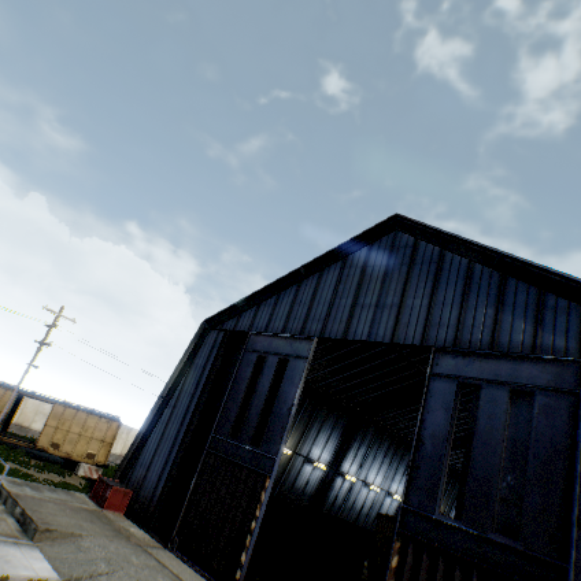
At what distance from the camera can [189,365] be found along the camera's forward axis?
25.8m

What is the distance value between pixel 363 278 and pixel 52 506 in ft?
56.4

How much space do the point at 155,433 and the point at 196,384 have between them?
369 cm

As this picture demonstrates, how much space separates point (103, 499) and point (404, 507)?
51.1 feet

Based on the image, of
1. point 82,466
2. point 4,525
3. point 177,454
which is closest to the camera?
point 4,525

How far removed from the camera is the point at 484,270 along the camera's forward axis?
55.9 feet

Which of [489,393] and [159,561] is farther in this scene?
[159,561]

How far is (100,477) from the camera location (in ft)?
76.4

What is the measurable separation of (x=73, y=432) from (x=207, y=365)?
15.2 metres

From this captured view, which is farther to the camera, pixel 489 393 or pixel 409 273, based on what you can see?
pixel 409 273

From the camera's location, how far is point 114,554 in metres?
16.4

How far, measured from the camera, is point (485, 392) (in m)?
14.7

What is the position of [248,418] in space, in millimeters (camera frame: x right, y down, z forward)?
(-1996, 6001, 20723)

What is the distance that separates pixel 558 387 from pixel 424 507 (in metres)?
5.48

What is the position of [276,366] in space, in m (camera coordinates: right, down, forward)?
(-0.73, 3.66, 21.20)

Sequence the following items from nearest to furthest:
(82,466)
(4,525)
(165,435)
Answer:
(4,525), (165,435), (82,466)

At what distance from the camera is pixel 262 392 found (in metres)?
21.0

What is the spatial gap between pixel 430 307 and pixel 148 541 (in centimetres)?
1594

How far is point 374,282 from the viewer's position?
2010cm

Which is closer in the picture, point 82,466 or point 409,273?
point 409,273

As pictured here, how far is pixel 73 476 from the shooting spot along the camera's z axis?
31.1 metres

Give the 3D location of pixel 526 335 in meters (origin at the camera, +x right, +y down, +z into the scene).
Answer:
(7.77, 1.47, 14.98)

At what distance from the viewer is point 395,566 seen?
14.0 m
